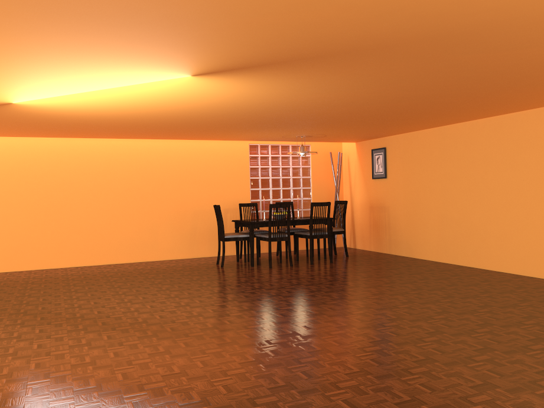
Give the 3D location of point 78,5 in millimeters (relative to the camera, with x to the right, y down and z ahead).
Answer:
(-789, -811, 2144)

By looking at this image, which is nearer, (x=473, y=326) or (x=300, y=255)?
(x=473, y=326)

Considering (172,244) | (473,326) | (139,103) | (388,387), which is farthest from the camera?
(172,244)

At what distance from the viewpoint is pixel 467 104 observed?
4854 millimetres

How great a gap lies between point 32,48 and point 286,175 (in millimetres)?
5878

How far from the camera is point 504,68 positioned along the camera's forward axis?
3.44m

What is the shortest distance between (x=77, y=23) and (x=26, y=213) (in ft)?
17.3

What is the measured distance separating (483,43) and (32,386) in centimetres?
295

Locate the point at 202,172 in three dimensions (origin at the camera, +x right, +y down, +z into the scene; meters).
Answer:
(-1.04, -0.48, 7.87)

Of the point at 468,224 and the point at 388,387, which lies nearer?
the point at 388,387

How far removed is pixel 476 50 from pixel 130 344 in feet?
8.97

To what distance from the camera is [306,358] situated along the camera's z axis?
2931 mm

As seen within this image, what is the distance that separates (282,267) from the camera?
6.54m

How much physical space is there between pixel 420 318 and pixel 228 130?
3565mm

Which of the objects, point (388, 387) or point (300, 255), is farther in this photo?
point (300, 255)

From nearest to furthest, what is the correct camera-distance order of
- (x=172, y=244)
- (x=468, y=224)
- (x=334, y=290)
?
1. (x=334, y=290)
2. (x=468, y=224)
3. (x=172, y=244)

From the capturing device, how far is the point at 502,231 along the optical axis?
5680mm

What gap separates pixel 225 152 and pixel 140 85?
432 cm

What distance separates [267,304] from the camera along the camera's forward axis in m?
4.40

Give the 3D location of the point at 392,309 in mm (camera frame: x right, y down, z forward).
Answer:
(936, 821, 4064)

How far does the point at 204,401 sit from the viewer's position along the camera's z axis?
237 centimetres

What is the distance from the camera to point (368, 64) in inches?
128

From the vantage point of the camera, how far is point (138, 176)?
7518mm
